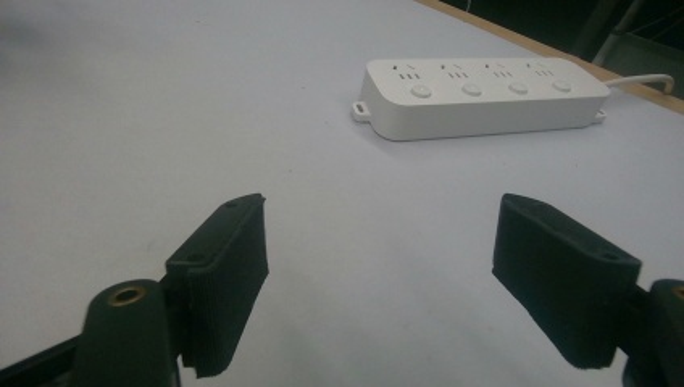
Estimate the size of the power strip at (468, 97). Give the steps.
Physical size ≈ 20.0 cm
Edges: (358, 100), (607, 95)
Size in the image = √((607 - 358)² + (100 - 95)²) = 249 px
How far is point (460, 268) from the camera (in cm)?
18.8
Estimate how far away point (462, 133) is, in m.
0.27
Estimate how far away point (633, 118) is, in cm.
32.4
